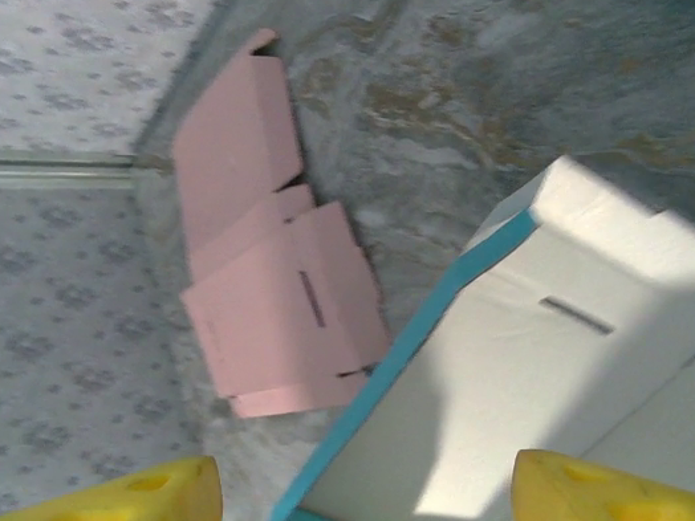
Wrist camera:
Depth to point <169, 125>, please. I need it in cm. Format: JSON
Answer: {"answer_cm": 65.5}
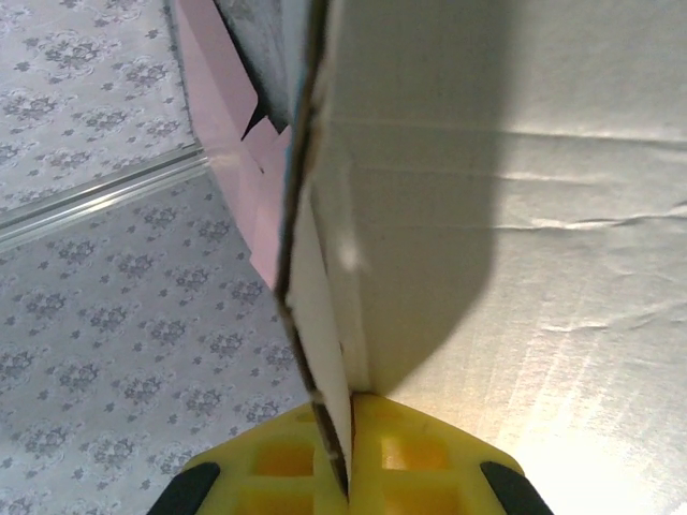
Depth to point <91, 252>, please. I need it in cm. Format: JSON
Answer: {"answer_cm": 63.5}
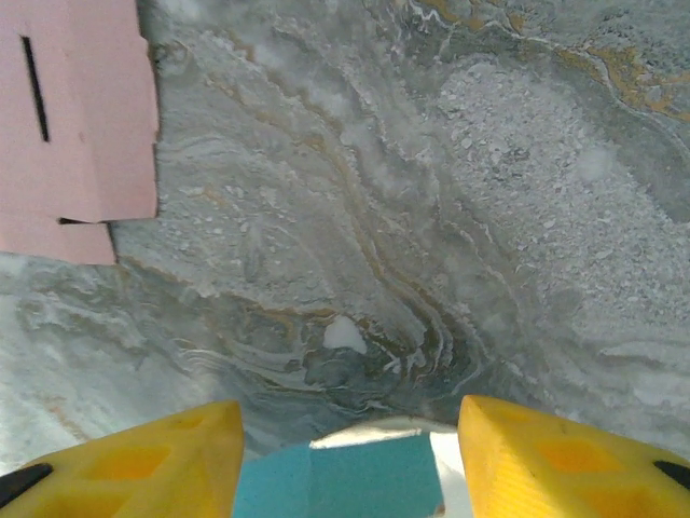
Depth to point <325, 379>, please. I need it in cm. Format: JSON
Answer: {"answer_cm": 21.0}
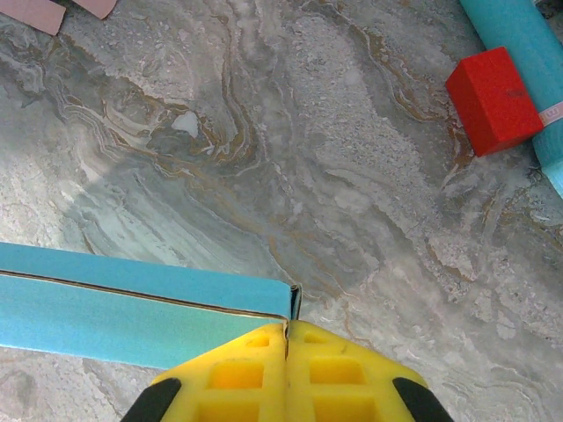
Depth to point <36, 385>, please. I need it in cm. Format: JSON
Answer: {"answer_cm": 22.9}
